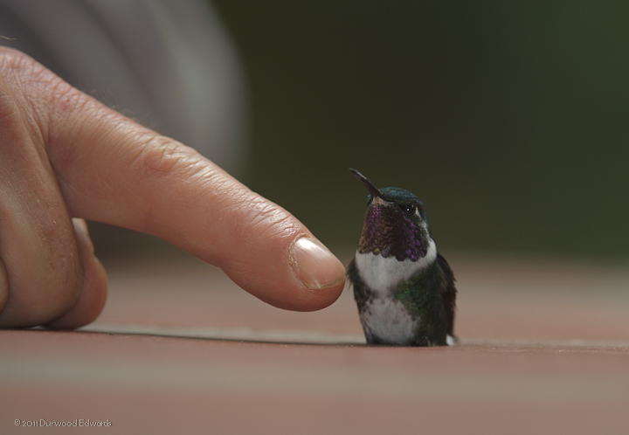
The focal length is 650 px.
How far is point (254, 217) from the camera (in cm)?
14.2
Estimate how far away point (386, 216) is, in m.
0.147
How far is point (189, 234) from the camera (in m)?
0.148
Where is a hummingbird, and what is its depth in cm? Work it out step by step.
Pixel: (401, 273)
Edge pixels: (359, 172), (417, 345)
Span in pixels = √((417 − 359)² + (345 − 172)²) = 182 px
True span ≈ 4.1 cm
Distance from the camera = focal length × true span ÷ span in pixels = 650 × 4.1 ÷ 182 = 14.6 cm
